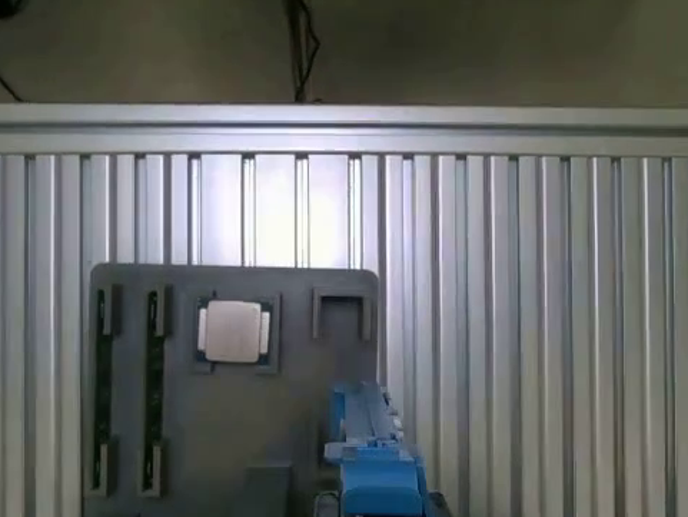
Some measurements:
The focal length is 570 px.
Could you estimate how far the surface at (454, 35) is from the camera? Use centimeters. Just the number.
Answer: 130.7
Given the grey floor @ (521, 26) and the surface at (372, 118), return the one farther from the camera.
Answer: grey floor @ (521, 26)
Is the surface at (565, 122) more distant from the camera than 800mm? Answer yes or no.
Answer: No.
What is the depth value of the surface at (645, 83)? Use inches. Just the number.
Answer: 52.3
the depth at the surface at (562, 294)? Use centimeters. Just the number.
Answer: 42.4
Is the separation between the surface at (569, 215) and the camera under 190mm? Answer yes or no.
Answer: No.
